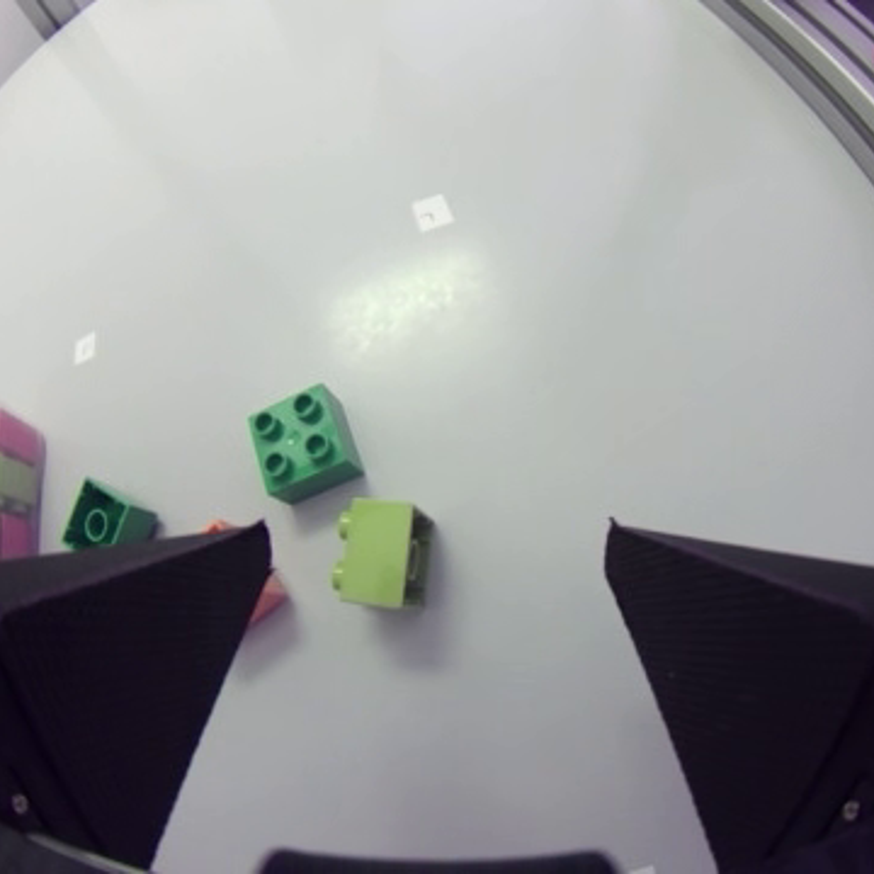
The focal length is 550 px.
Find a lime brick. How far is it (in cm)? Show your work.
Pixel: (382, 552)
Edge pixels: (374, 608), (389, 500)
Apparent size = √((389 - 374)² + (608 - 500)²) = 109 px
Physical size ≈ 3.2 cm
Depth = focal length · physical size / apparent size = 550 · 3.2 / 109 = 16.1 cm
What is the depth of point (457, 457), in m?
0.19
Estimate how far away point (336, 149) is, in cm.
26.6
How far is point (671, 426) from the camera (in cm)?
18.2
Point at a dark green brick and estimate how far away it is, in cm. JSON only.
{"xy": [108, 515], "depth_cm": 19.0}
